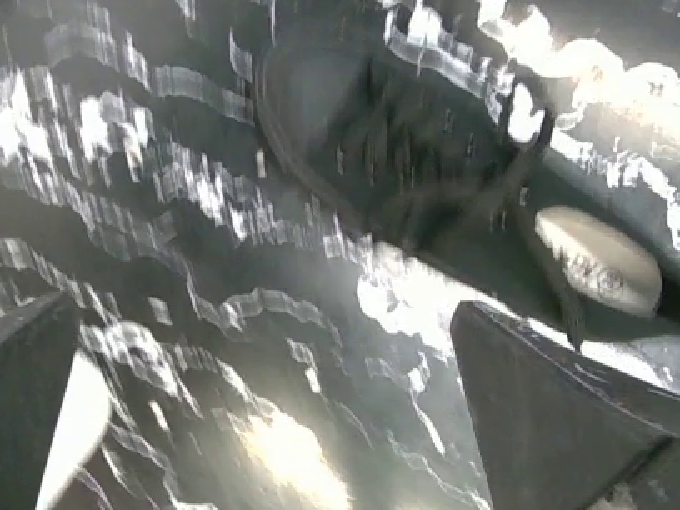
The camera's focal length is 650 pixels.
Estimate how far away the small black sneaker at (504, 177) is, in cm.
31.6
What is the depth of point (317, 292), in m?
0.37
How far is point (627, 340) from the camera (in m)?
0.31
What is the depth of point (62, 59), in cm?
39.1
